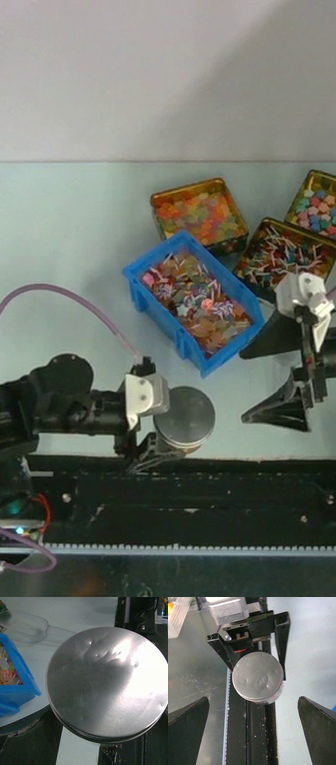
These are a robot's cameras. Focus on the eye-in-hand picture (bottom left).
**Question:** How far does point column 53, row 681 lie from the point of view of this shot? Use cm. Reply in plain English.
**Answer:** Relative to the camera, point column 53, row 681 sits at a depth of 9.7 centimeters.

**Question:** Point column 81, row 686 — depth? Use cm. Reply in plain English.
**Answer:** Point column 81, row 686 sits 9.3 centimeters from the camera.

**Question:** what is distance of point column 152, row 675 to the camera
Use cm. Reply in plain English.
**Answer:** From the viewpoint of this photo, point column 152, row 675 is 9.1 centimeters away.

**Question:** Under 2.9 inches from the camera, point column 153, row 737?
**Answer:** no

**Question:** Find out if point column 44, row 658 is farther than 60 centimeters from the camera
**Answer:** no

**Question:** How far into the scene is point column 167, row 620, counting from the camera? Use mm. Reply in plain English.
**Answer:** In camera coordinates, point column 167, row 620 has a depth of 383 millimeters.

